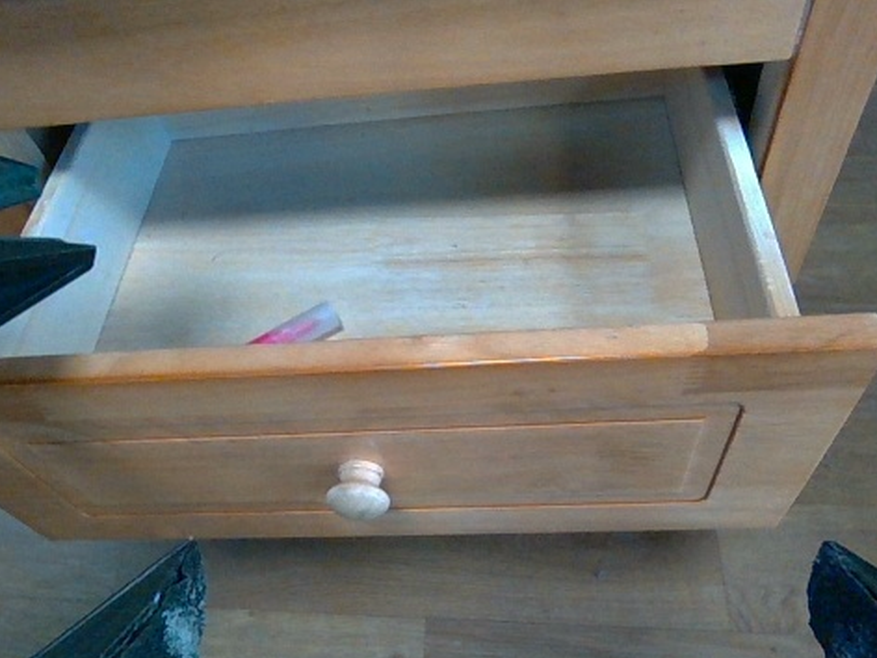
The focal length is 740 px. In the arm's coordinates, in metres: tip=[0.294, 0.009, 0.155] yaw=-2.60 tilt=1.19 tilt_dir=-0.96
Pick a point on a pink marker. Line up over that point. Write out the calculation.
Pink marker: pixel (296, 328)
Where the gripper would land: below the picture
Offset right in the picture ≈ -0.110 m
Offset up in the picture ≈ 0.223 m
Picture right, in the arm's axes = (cos(yaw), sin(yaw)) = (cos(-2.60), sin(-2.60)) = (-0.857, -0.516)
Picture up, in the arm's axes = (-sin(yaw), cos(yaw)) = (0.516, -0.857)
Move = offset right * picture right + offset up * picture up = -0.110 * (-0.857, -0.516) + 0.223 * (0.516, -0.857) = (0.209, -0.134) m
New position = tip + move = (0.294, 0.009) + (0.209, -0.134) = (0.503, -0.125) m
Length of the move = sqrt(0.209^2 + (-0.134)^2) = 0.248 m
Lined up before the move (within 0.02 m)? 0.248 >= 0.02, so no
